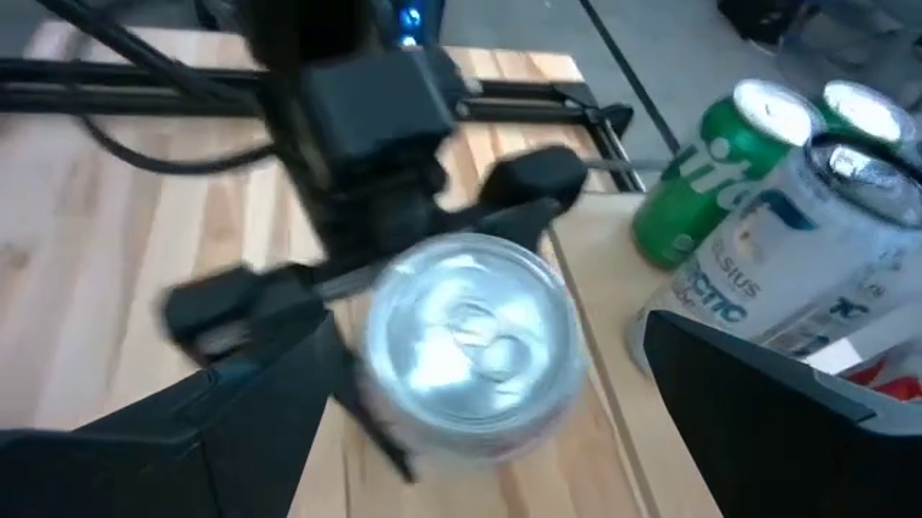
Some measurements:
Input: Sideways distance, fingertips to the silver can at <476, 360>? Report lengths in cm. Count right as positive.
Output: -0.6
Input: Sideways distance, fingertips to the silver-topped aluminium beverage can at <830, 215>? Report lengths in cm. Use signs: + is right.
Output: +12.6
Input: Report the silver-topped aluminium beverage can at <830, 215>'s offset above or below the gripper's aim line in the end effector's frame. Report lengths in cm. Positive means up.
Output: +1.0
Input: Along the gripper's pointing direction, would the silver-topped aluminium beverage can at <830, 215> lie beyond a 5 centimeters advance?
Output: yes
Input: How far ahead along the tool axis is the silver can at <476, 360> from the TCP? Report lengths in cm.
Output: 0.9
